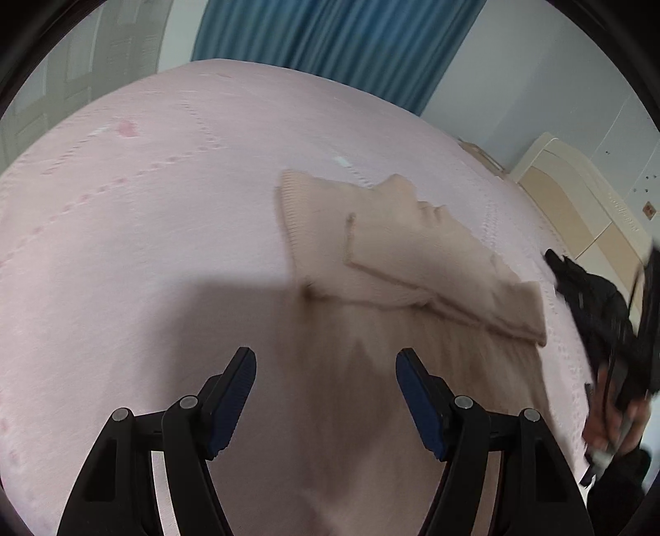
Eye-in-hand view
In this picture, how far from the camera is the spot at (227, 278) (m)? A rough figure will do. The spot at (227, 278) sits about 0.19 meters away.
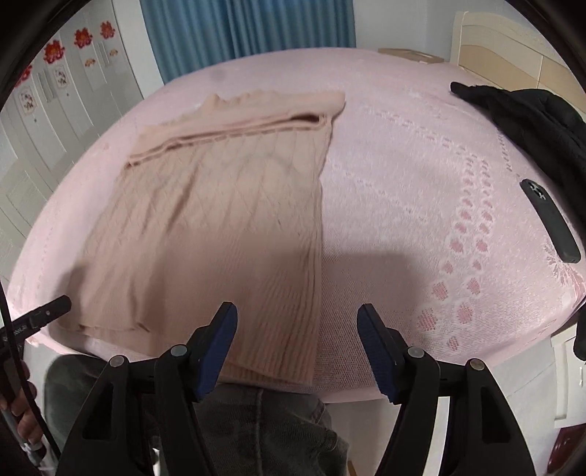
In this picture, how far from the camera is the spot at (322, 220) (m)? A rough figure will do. The spot at (322, 220) sits about 0.20 meters away.
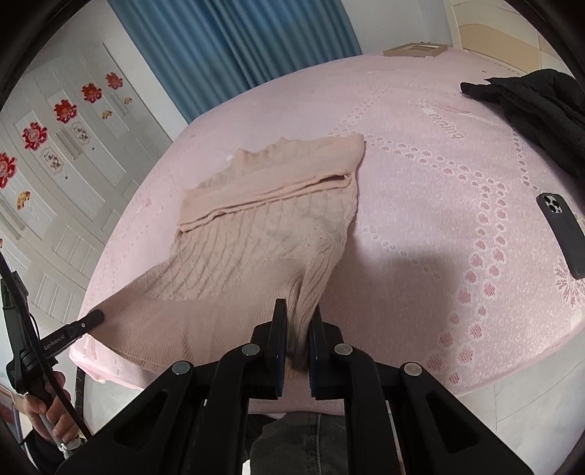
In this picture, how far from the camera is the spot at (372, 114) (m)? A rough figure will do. The spot at (372, 114) sits about 0.46 meters away.
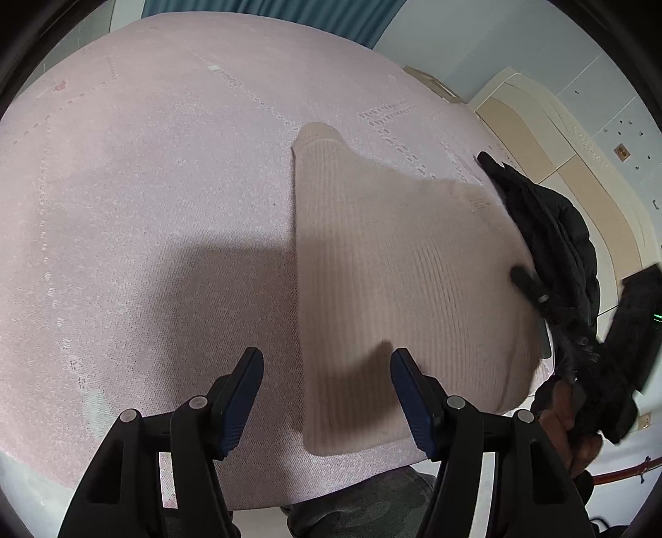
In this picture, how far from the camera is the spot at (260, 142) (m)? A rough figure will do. The spot at (260, 142) sits about 0.26 meters away.
